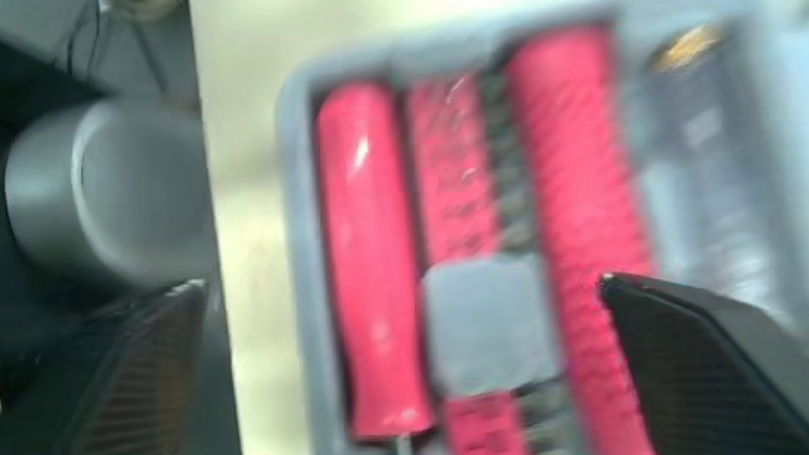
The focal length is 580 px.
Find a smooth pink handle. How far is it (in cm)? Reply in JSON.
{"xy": [368, 220], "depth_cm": 14.5}
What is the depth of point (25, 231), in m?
0.254
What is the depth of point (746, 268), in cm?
12.7
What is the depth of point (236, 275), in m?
0.172
